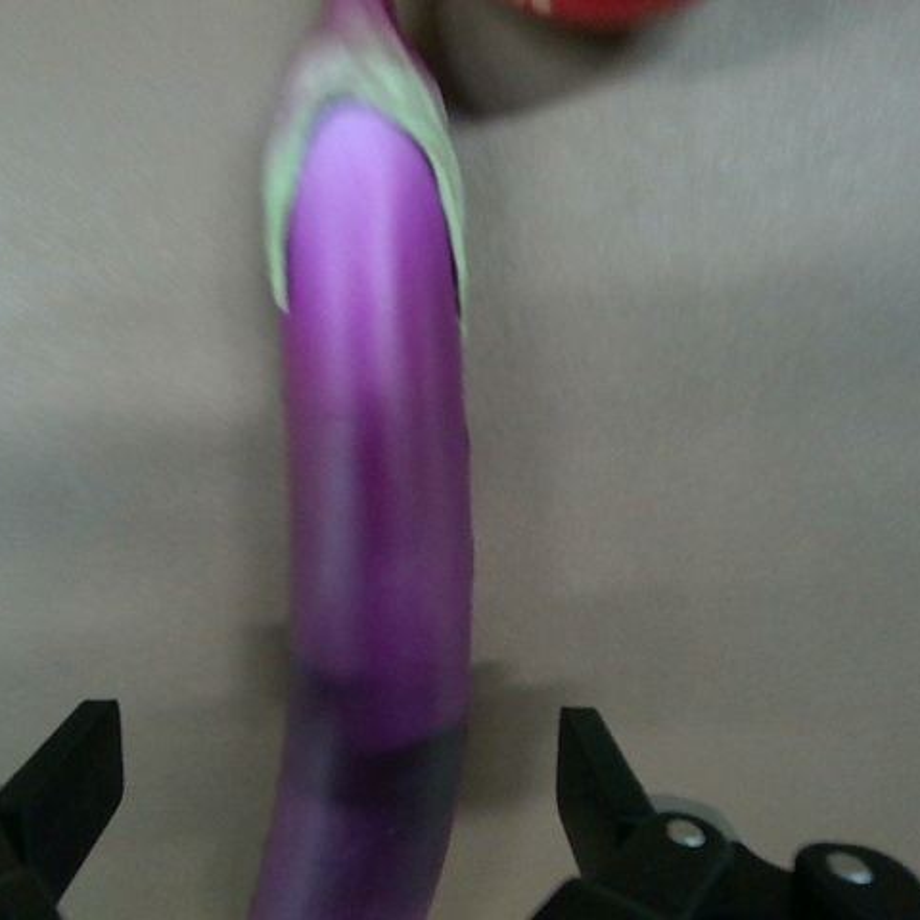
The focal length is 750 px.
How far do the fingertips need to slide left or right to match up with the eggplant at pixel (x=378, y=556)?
right: 1 cm
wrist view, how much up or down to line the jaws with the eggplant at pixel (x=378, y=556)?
up: 5 cm
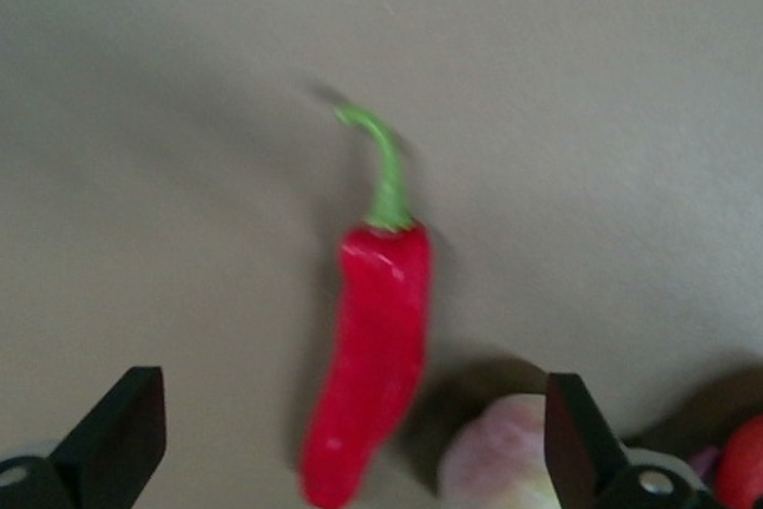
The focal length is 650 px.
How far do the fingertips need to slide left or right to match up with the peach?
right: 5 cm
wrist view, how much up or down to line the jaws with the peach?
down: 6 cm
